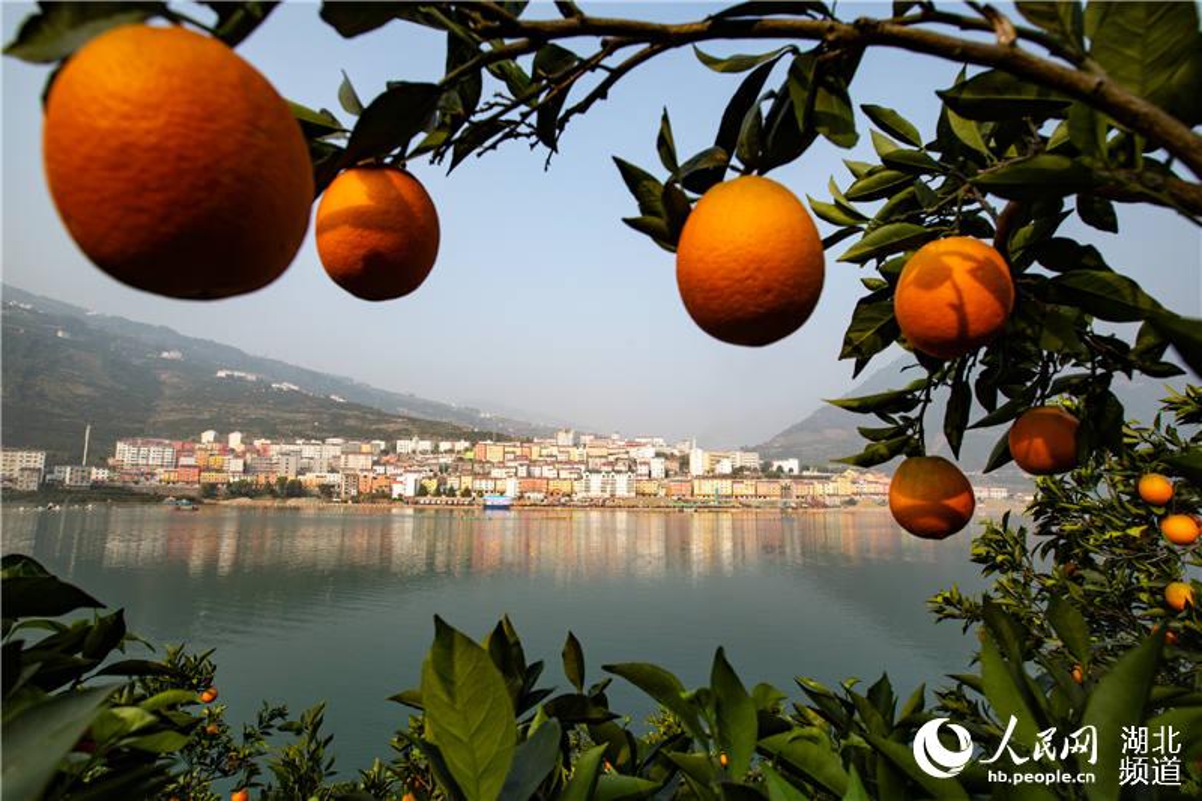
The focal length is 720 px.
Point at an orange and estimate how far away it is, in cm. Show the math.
Position in the image: (175, 164)
Opposite edges: (75, 53), (277, 275)
Size in the image = sqrt((277 - 75)**2 + (275 - 53)**2) = 300 px
Actual size ~ 8.7 cm
Depth = focal length * actual size / size in the image = 720 * 8.7 / 300 = 20.9 cm
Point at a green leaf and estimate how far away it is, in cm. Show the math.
Position in the image: (468, 713)
Opposite edges: (440, 618), (489, 798)
Size in the image = sqrt((489 - 440)**2 + (798 - 618)**2) = 187 px
Actual size ~ 8.1 cm
Depth = focal length * actual size / size in the image = 720 * 8.1 / 187 = 31.2 cm
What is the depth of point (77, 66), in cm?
20.1
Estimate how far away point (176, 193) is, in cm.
20.9
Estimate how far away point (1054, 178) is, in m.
0.299
